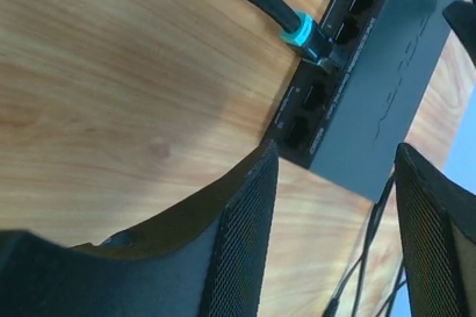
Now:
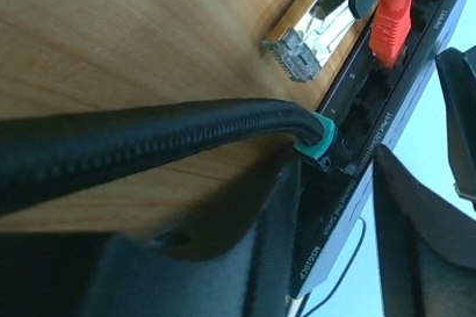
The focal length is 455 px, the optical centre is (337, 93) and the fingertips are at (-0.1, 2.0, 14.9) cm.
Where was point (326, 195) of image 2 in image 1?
[327, 89]
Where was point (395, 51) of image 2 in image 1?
out of view
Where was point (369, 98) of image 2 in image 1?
[358, 7]
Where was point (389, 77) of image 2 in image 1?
out of view
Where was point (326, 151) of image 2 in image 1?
[308, 40]
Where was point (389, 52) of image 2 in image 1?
out of view
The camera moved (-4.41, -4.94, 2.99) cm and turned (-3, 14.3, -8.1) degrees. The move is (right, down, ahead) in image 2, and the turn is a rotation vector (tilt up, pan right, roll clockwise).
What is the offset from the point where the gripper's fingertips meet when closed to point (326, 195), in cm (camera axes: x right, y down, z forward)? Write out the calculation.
Same point in image 1: (327, 89)
Lens distortion: small
With the camera's turn undone = (327, 89) rotated by (3, -14.3, 8.1) degrees = (213, 55)
Disparity in y = 55 − 195 = -140 px
Pixels from centre = 55 − 93 = -38 px
Depth = (focal length × move down − pixels from centre × move ahead) ÷ disparity = (455 × (-4.94) − (-38) × 2.99) ÷ (-140) = (-2247.7 − (-113.62)) ÷ (-140) = -2134.08 ÷ (-140) = 15.2 cm
Right of the camera = (x − centre x) × depth ÷ focal length = (326 − 337) × 15.2 ÷ 455 = -0.4 cm
Down from the camera = (y − centre y) × depth ÷ focal length = (195 − 93) × 15.2 ÷ 455 = 3.4 cm
From the fingertips = (right, down, depth) − fingertips = (-0.4, 3.4, 15.2) − (-0.1, 2.0, 14.9) = (-0.3, 1.4, 0.3) cm
Between the fingers? maybe
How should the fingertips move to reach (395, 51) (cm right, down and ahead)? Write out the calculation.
Same point in image 1: out of view, so can't triangulate
Depth ≈ 14.7 cm
Right of the camera = (x − centre x) × depth ÷ focal length = (395 − 337) × 14.7 ÷ 455 = 1.9 cm
Down from the camera = (y − centre y) × depth ÷ focal length = (51 − 93) × 14.7 ÷ 455 = -1.4 cm
From the fingertips = (right, down, depth) − fingertips = (1.9, -1.4, 14.7) − (-0.1, 2.0, 14.9) = (2.0, -3.4, -0.2) cm
Between the fingers? no
